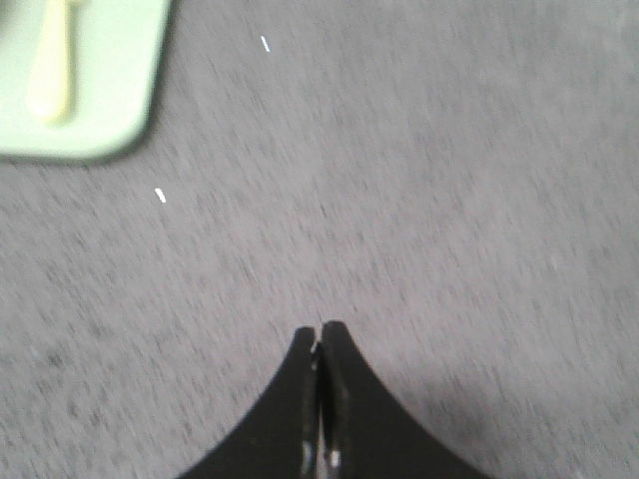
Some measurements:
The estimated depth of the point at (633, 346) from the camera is 26.3cm.
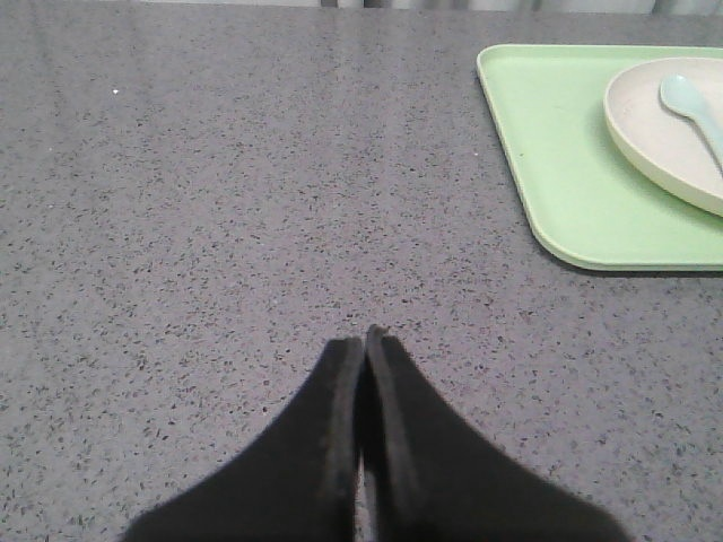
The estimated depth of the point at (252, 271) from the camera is 31.2cm.
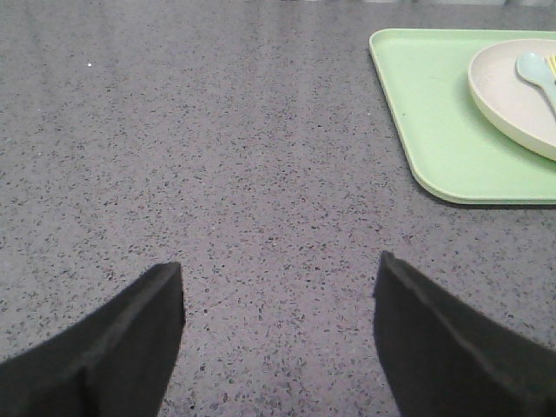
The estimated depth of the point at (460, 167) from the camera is 34.6cm.
